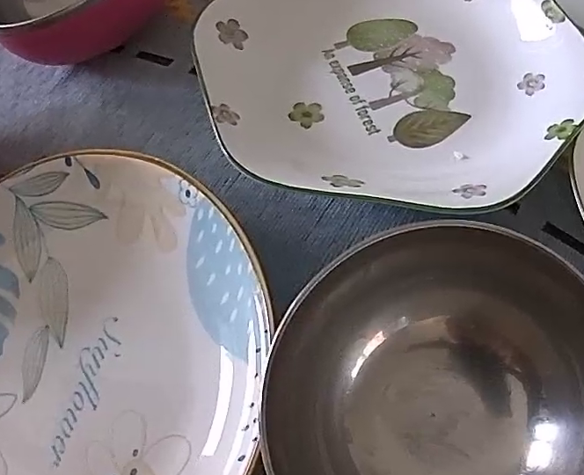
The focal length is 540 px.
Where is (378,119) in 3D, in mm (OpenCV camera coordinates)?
(40, -57, 251)

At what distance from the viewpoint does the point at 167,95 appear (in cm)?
28.3

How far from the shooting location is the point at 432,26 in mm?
274

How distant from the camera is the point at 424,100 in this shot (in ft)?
0.827

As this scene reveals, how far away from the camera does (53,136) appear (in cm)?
28.4

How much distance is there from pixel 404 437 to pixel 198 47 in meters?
0.196

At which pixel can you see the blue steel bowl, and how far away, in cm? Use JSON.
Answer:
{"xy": [447, 417], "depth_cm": 17.5}

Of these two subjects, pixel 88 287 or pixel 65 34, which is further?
pixel 65 34

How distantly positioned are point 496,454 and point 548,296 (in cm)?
5.6

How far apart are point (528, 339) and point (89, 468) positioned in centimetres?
17.9

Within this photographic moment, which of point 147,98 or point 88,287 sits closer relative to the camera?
point 88,287

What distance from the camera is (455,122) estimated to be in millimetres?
245

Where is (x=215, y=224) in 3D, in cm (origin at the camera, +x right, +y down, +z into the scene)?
(-3.0, -0.6, 21.5)

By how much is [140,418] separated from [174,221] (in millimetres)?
84

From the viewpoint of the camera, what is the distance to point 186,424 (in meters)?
0.202

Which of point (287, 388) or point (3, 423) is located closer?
point (287, 388)

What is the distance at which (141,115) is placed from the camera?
0.280 meters

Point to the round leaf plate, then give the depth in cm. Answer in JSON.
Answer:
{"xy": [77, 355], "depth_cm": 22.1}

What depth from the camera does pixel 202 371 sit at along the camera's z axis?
0.689 feet
